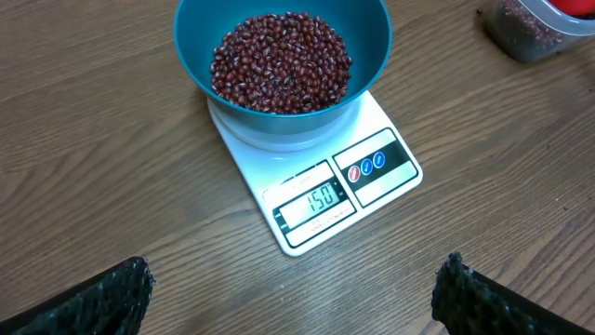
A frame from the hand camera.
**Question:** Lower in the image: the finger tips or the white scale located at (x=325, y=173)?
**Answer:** the finger tips

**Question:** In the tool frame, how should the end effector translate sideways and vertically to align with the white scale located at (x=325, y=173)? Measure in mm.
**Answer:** right 25 millimeters and down 53 millimeters

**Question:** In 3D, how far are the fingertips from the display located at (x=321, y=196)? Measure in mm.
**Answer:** 176 millimeters

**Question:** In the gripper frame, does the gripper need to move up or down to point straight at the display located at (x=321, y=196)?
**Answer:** down

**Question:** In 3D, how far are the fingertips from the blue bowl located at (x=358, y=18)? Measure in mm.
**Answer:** 245 millimeters

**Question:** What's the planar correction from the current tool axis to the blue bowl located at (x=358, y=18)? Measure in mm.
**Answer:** right 53 millimeters and up 75 millimeters

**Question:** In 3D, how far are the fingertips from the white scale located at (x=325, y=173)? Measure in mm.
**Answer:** 184 millimeters

